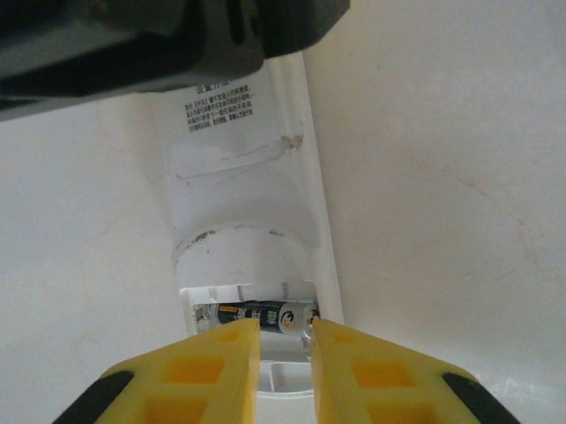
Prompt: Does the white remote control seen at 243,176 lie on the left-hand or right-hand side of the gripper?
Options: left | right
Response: left

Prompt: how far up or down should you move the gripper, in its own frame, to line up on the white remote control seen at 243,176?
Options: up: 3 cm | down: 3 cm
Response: up: 3 cm

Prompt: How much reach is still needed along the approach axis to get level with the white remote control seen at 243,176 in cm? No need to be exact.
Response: 3 cm.

